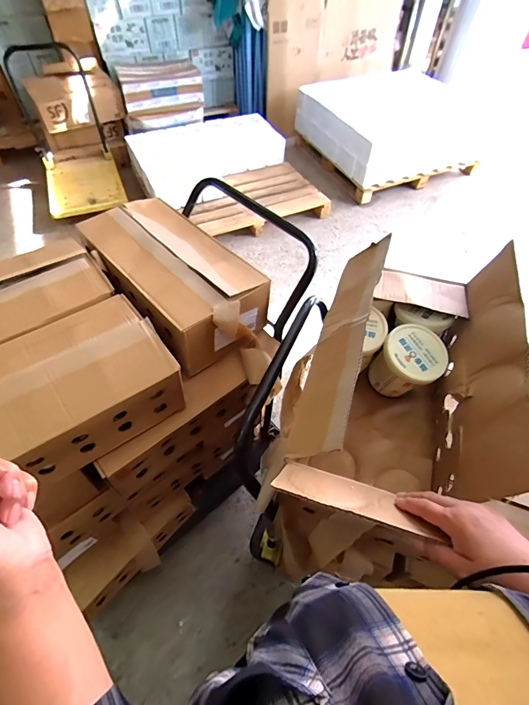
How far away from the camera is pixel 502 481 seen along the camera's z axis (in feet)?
1.489

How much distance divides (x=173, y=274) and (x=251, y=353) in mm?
249

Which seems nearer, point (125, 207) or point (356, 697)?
point (356, 697)

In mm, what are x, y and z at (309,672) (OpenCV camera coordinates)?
(27, 189, 219)

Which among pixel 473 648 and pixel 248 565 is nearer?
pixel 473 648

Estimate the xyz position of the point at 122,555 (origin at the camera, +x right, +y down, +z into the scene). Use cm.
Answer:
(-38.9, 55.8, 101.4)

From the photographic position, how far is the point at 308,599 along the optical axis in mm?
294

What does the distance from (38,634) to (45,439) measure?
38.6 centimetres

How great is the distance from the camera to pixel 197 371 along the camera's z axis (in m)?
0.832

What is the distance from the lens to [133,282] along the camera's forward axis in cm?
81.0

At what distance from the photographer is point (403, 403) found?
737mm

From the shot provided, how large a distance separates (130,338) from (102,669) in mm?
488

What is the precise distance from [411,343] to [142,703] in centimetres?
125.6

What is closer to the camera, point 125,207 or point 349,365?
point 349,365

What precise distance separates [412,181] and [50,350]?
101.53 inches

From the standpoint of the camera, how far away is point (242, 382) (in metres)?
0.847

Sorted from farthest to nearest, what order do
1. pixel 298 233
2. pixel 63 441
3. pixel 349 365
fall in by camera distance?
pixel 298 233
pixel 63 441
pixel 349 365

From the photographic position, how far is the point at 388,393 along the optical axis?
2.471 feet

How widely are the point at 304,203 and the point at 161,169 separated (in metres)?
0.930

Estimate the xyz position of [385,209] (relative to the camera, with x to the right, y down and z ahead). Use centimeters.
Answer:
(80.5, -95.1, 244.3)

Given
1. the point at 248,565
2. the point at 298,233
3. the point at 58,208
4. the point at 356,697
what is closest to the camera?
the point at 356,697

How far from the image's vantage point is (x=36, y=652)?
0.892ft

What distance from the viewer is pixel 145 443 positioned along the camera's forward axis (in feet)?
2.506
